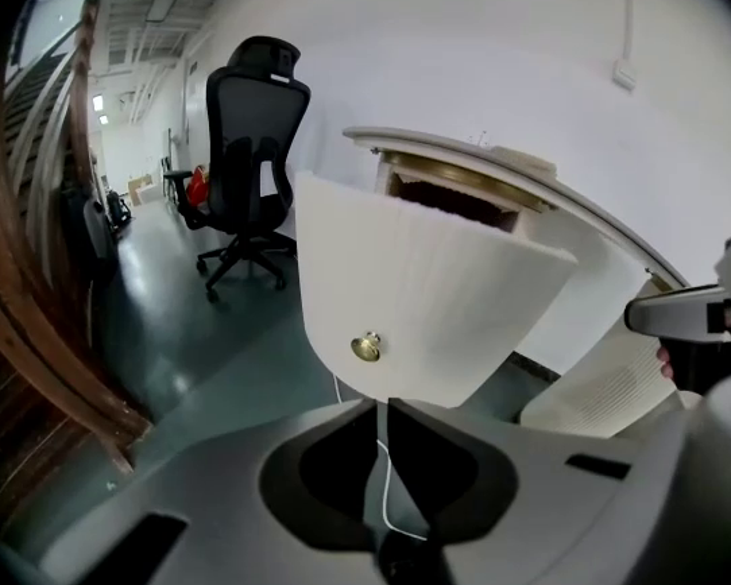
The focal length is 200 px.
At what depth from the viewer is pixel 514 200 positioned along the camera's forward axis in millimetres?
258

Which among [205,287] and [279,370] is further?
[205,287]

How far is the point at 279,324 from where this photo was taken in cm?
88.5

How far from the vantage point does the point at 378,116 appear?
725 mm

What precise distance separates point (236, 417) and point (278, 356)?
10.67 inches

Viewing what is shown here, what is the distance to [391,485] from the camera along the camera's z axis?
0.41m

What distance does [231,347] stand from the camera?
2.435ft

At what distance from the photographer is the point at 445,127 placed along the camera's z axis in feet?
2.01

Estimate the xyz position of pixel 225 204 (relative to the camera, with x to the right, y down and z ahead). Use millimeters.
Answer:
(-595, -379, 747)

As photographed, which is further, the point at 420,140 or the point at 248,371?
the point at 248,371

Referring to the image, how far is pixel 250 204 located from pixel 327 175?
0.43m

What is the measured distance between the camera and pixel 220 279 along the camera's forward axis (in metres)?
1.08

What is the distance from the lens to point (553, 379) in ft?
2.38

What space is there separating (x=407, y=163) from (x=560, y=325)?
868 millimetres

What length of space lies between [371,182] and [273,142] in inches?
20.06

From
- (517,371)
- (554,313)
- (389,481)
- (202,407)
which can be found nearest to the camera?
(389,481)

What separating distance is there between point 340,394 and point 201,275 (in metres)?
1.12

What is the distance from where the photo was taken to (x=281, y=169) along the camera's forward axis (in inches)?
35.89

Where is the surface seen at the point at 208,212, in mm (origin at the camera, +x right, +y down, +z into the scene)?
(-679, -350, 737)

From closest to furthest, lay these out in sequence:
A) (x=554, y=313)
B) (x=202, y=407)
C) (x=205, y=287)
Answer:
(x=202, y=407), (x=554, y=313), (x=205, y=287)

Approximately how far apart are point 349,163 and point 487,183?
84.5cm

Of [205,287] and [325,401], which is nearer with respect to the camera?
[325,401]

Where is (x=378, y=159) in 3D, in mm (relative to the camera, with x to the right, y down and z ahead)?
(50, -595, 821)
